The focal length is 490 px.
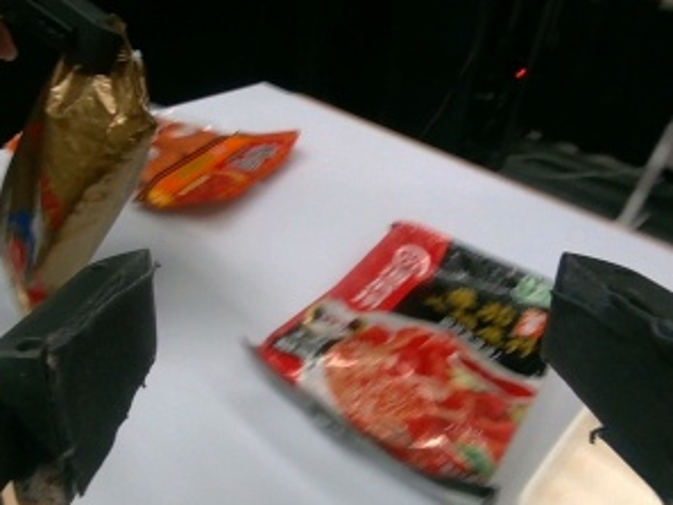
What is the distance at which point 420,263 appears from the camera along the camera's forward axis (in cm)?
39.0

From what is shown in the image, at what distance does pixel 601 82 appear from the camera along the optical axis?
2.014 meters

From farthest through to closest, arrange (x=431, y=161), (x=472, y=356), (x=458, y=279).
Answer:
(x=431, y=161)
(x=458, y=279)
(x=472, y=356)

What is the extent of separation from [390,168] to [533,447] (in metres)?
0.341

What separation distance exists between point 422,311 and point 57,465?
0.286 meters

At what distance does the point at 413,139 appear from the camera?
170.3 cm

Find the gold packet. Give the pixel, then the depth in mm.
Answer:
(64,168), 238 mm

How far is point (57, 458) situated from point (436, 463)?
0.205 metres

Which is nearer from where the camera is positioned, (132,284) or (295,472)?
(132,284)

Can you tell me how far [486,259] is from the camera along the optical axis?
0.380m

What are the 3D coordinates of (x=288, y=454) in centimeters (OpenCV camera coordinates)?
(-2.6, 11.0, 26.6)

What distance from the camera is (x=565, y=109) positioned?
7.051 feet

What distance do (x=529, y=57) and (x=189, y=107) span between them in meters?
1.247

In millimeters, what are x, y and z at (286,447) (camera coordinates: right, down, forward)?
(-28, 107, 269)

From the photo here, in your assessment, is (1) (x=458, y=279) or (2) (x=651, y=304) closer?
(2) (x=651, y=304)

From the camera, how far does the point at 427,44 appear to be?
1.509 meters

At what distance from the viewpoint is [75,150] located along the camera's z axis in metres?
0.233

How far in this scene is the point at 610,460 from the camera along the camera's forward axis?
28.0 centimetres
